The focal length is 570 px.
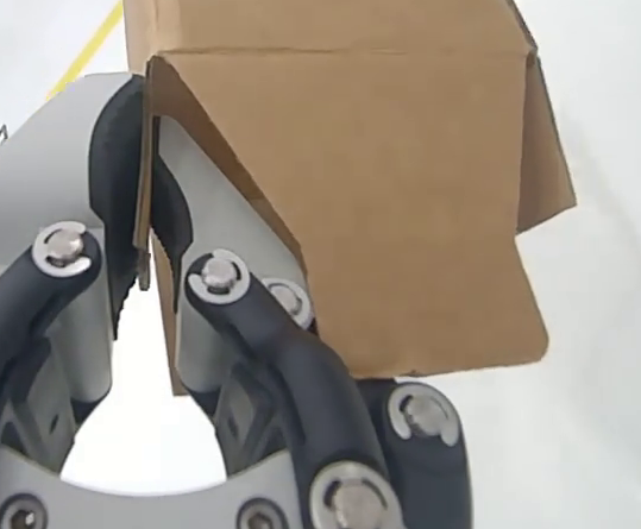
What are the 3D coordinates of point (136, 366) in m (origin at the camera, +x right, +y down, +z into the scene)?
(-0.127, 0.075, 0.410)

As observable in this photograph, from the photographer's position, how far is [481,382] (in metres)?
0.30

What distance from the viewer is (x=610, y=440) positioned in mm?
267

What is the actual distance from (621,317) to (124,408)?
0.29 meters

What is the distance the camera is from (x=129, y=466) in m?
0.39

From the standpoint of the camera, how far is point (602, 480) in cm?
26.5

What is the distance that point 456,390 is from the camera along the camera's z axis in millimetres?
302

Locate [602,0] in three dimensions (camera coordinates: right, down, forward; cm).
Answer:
(13.9, -12.8, 30.1)

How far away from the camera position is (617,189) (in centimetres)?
28.3

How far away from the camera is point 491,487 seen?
0.28 meters

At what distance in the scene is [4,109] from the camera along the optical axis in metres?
2.18

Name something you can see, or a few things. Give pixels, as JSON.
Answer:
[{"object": "carton", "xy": [339, 52]}]
